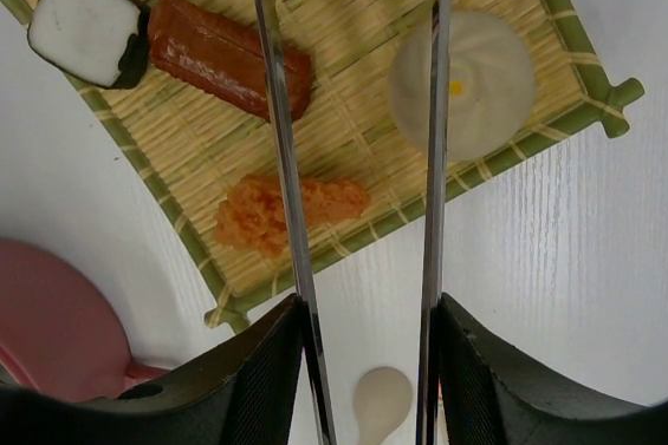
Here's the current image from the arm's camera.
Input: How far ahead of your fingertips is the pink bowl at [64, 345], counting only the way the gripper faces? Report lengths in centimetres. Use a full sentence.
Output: The approach depth from the fingertips to the pink bowl at [64, 345] is about 3 cm.
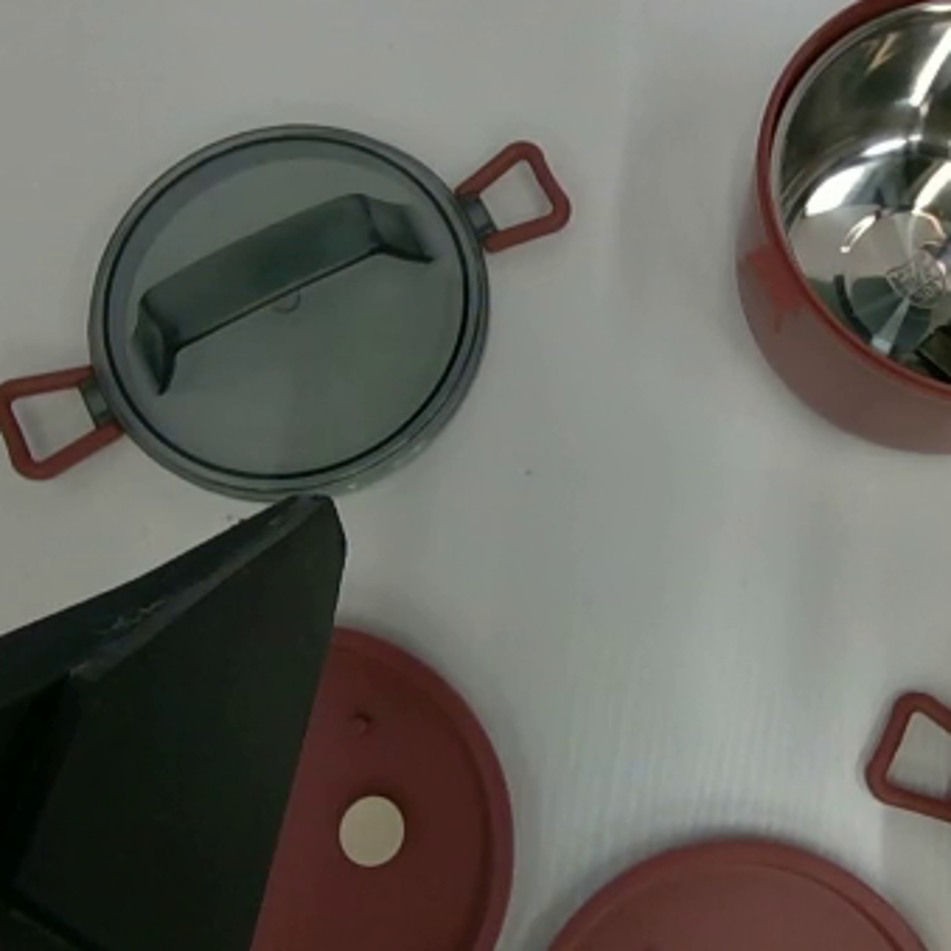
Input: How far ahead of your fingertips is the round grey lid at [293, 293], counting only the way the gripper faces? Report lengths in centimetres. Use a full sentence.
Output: The approach depth from the fingertips to the round grey lid at [293, 293] is about 20 cm.
